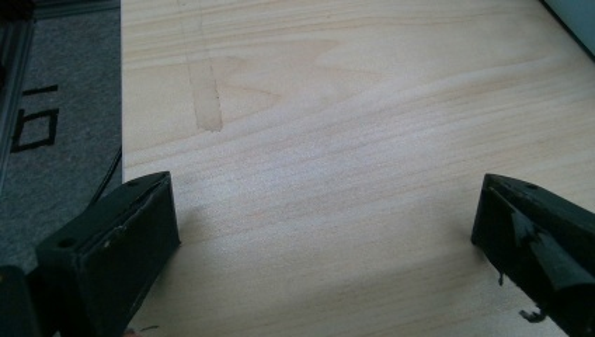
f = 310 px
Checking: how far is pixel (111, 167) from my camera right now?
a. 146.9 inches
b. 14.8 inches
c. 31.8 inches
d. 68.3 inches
c
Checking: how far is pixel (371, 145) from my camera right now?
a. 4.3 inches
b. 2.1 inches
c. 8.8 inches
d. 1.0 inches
a
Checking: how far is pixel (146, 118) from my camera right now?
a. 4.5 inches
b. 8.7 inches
a
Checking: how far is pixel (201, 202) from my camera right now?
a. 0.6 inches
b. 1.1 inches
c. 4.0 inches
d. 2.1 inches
c
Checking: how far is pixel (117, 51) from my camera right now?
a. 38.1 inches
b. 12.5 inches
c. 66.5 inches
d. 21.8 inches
a
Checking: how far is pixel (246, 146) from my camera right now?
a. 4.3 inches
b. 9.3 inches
a
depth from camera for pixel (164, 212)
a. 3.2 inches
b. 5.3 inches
a
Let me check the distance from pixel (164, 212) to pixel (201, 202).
0.9 inches
